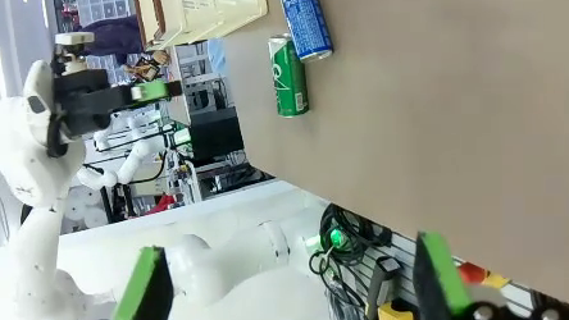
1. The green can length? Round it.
Somewhere around 13 cm.
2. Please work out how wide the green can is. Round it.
It measures about 5 cm.
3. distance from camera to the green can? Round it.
Looks like 72 cm.
